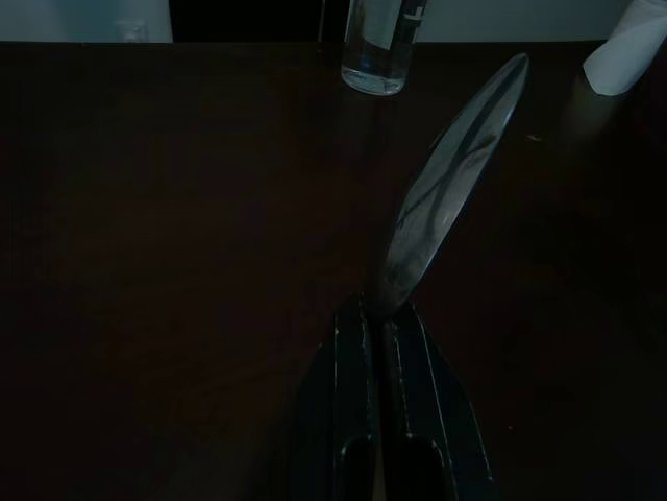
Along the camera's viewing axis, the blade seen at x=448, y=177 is 7.9 cm out.
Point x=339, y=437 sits 6.6 cm from the camera.
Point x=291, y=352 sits 22.5 cm from the camera.
